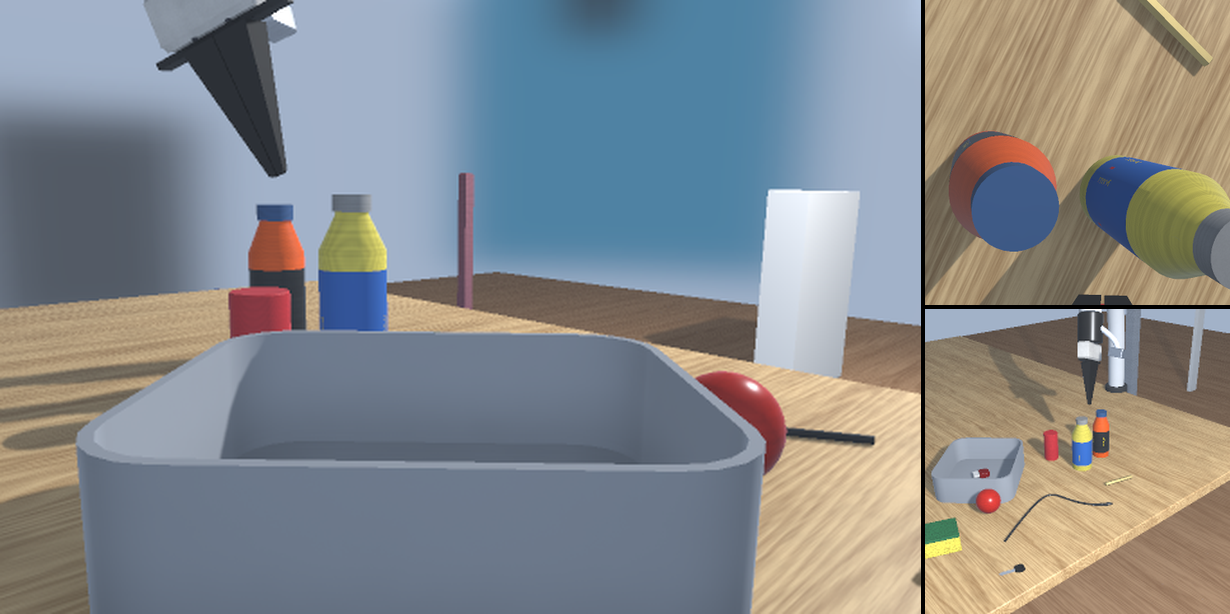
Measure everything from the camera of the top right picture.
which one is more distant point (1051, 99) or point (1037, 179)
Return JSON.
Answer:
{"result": "point (1051, 99)"}
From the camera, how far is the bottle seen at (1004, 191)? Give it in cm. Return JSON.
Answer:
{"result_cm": 14.3}
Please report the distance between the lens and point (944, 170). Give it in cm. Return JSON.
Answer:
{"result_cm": 26.4}
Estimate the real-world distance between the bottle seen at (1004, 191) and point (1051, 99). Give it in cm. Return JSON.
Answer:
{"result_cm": 14.4}
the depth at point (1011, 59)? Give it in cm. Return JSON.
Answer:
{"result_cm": 26.9}
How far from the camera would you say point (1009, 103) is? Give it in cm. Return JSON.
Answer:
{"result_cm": 27.1}
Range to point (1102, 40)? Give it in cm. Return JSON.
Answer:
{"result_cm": 28.5}
